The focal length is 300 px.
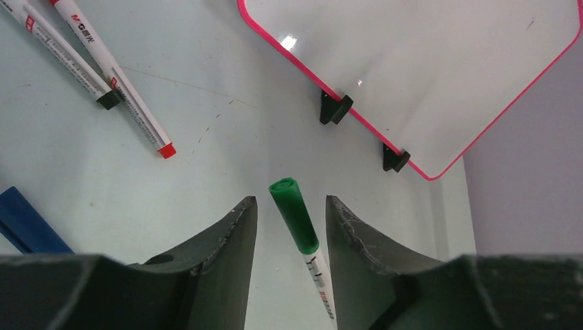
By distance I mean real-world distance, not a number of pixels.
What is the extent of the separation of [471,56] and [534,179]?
534 mm

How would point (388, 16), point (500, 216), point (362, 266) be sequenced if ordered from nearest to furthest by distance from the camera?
point (362, 266) < point (388, 16) < point (500, 216)

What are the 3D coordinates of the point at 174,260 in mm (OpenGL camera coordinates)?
(-28, -22, -70)

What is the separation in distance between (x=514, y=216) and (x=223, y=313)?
868 millimetres

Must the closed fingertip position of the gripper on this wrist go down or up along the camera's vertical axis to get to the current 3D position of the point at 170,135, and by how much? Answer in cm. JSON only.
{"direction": "up", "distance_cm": 3.9}

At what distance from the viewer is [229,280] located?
0.280 feet

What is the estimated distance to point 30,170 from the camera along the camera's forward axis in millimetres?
143

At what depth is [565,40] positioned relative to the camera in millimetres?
415

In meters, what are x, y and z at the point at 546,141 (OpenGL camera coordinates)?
(0.612, 0.058, -0.709)

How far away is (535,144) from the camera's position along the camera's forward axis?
72.2cm

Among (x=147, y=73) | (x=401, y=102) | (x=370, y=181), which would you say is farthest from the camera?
(x=370, y=181)

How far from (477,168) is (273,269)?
0.762 m

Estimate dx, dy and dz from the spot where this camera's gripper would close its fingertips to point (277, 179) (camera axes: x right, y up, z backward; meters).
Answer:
(-0.013, 0.007, -0.117)

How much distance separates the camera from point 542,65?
427 millimetres

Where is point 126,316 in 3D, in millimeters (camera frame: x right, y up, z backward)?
(-23, -21, -40)

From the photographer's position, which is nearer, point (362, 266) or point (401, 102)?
point (362, 266)

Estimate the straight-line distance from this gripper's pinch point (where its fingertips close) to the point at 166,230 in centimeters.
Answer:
9.0

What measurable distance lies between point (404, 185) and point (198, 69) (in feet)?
1.211

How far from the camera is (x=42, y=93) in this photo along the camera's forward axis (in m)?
0.151

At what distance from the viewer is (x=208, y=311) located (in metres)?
0.065

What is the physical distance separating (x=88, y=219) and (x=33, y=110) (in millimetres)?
61

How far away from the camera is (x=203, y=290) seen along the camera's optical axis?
0.200 ft

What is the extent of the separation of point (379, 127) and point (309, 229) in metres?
0.266

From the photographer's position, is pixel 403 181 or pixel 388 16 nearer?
pixel 388 16

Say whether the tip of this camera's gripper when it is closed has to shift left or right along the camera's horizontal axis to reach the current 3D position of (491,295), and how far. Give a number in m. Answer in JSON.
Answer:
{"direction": "right", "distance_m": 0.023}

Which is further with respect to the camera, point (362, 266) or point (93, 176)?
point (93, 176)

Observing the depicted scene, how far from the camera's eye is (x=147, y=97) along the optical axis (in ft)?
0.627
